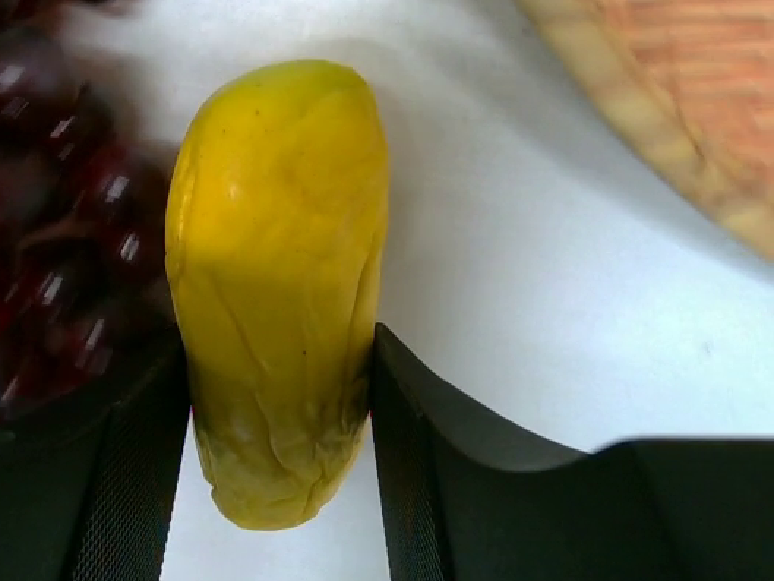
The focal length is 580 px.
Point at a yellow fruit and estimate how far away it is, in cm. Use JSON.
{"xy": [278, 198], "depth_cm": 11.0}
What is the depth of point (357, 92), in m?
0.117
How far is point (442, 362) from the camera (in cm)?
18.2
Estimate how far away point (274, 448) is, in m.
0.131
